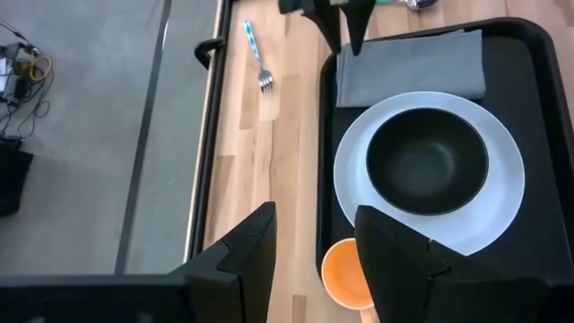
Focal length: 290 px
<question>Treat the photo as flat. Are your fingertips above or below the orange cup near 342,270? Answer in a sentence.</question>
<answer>The fingertips appear above the orange cup near 342,270 in the photo.</answer>
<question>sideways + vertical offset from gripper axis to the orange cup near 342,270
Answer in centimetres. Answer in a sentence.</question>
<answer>Move the gripper 6.2 centimetres to the right and 21.9 centimetres down.</answer>
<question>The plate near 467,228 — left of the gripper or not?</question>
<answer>no</answer>
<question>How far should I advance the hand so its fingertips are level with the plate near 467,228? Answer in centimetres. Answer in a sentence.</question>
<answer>Ignoring sideways offset, the plate near 467,228 is ahead of the fingertips along the tool axis by 27.0 centimetres.</answer>
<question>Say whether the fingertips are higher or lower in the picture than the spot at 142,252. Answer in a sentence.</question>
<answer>The fingertips are higher in the picture.</answer>
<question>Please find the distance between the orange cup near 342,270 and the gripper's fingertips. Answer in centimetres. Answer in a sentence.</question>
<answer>Measured from the fingertips, the orange cup near 342,270 is 32.4 centimetres away.</answer>
